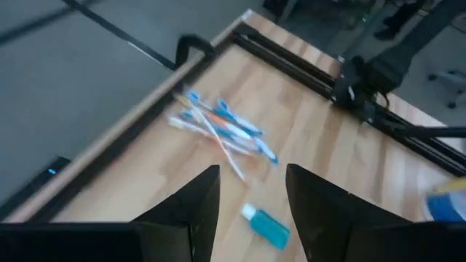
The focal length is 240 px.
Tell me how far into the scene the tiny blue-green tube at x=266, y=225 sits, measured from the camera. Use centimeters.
39.2 cm.

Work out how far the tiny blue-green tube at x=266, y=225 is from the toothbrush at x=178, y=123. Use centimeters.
25.1 cm.

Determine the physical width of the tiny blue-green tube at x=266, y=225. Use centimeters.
3.4 cm.

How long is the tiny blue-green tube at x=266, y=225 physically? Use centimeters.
9.0 cm.

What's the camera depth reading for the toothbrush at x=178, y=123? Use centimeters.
46.9 cm.

